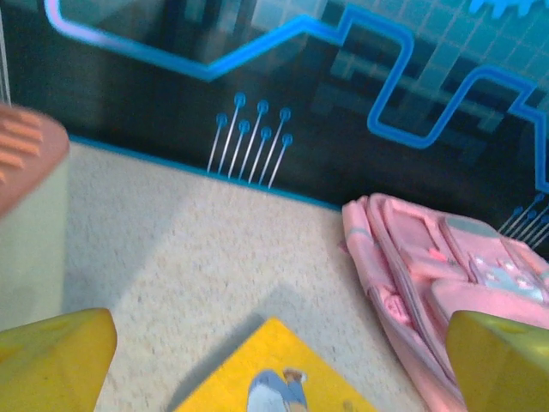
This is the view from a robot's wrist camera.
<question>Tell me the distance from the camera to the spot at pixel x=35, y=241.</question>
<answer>161 millimeters.</answer>
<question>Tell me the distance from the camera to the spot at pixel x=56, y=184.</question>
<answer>164 millimeters.</answer>
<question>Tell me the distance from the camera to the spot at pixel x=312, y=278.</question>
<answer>442 millimeters.</answer>
